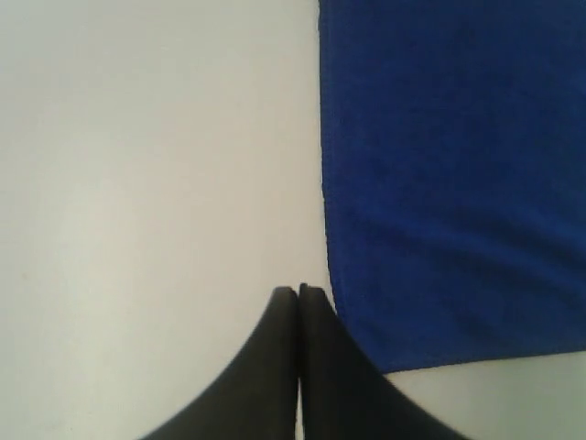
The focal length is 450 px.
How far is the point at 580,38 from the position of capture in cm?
29.7

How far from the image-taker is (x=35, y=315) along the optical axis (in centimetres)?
25.7

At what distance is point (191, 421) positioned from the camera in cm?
6.3

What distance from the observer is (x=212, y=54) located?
0.29m

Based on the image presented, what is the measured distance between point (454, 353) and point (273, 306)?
20.6 cm

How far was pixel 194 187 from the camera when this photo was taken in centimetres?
27.4

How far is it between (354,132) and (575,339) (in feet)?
0.60

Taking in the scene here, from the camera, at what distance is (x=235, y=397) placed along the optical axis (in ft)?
0.23

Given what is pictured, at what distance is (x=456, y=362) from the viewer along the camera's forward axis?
271 millimetres

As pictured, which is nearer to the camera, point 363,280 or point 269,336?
point 269,336

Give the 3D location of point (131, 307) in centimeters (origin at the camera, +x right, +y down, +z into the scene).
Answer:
(-9.3, 6.2, 26.3)

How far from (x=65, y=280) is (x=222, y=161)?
0.372ft

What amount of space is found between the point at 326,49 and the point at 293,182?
0.293 feet

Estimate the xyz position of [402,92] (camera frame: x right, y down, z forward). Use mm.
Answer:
(71, -68, 288)

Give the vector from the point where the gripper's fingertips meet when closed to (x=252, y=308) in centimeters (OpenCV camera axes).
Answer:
(-2.5, 3.3, 14.9)

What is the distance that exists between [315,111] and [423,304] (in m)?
0.14

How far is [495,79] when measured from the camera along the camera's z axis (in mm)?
292

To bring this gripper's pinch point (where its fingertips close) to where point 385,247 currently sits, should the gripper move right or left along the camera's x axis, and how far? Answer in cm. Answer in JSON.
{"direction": "right", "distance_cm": 5.5}

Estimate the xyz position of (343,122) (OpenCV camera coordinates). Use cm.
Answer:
(3.3, -4.9, 28.4)

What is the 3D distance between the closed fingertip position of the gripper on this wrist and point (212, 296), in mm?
157

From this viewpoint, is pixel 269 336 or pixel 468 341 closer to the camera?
pixel 269 336

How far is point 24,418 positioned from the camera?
251 millimetres

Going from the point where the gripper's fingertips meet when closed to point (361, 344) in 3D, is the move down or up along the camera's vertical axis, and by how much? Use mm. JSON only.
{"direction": "down", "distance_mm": 53}

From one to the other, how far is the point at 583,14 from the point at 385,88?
0.466 ft

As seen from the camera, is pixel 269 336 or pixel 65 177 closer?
pixel 269 336
